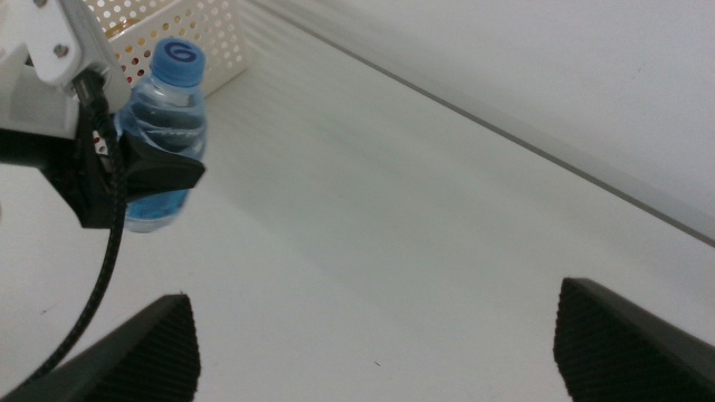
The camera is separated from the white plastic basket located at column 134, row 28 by 0.520 m.
